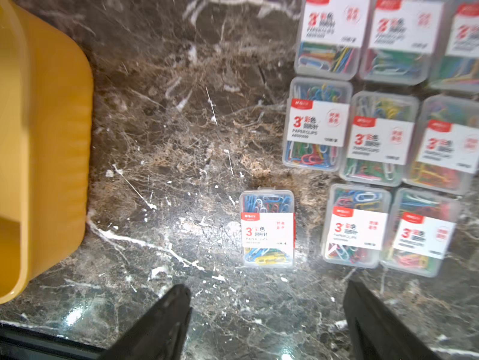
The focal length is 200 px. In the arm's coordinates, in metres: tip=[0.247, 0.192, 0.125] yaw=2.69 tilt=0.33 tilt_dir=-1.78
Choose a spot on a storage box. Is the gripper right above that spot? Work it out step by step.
Storage box: at (43, 124)
Where the gripper would land: (277, 222)
Offset right in the image ~ -0.181 m
Offset up in the image ~ 0.079 m
Image right, in the arm's axes = (cos(yaw), sin(yaw)) = (cos(2.69), sin(2.69)) = (-0.900, 0.436)
Image up, in the arm's axes = (-sin(yaw), cos(yaw)) = (-0.436, -0.900)
Move = offset right * image right + offset up * image up = -0.181 * (-0.900, 0.436) + 0.079 * (-0.436, -0.900) = (0.128, -0.150) m
New position = tip + move = (0.247, 0.192) + (0.128, -0.150) = (0.375, 0.042) m
Length of the move = sqrt(0.128**2 + (-0.150)**2) = 0.197 m
Lined up (within 0.02 m)? 0.197 >= 0.02, so no
